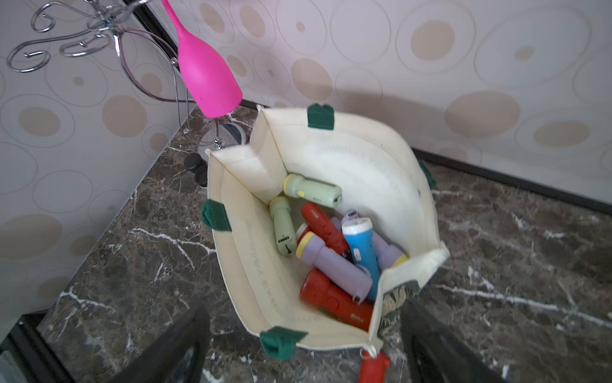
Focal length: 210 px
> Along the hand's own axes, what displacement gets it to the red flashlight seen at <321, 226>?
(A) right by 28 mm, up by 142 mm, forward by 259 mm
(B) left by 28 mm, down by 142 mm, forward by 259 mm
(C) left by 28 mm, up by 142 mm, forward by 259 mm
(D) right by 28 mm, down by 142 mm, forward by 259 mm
(D) right by 28 mm, down by 142 mm, forward by 259 mm
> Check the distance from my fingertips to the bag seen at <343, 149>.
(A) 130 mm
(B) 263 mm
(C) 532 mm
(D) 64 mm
(B) 263 mm
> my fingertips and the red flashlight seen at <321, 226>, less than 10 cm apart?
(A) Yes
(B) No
(B) No
